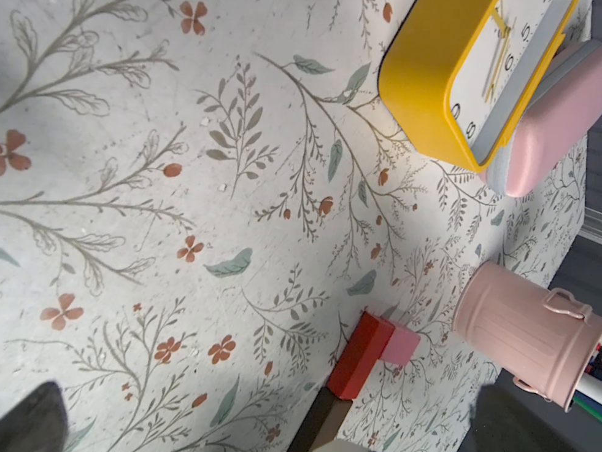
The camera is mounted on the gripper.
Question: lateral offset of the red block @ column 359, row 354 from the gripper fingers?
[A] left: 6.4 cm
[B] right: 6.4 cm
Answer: B

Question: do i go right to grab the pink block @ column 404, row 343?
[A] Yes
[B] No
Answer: A

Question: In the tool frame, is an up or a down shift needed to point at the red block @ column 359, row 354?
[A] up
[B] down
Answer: B

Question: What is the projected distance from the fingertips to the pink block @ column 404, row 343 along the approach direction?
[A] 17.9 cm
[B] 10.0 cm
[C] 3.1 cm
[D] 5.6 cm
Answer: A

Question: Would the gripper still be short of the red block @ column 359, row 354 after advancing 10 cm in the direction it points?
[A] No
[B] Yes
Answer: B

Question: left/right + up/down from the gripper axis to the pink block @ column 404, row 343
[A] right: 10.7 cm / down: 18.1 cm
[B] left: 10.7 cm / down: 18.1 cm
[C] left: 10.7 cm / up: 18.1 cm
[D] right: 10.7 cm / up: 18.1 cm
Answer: A

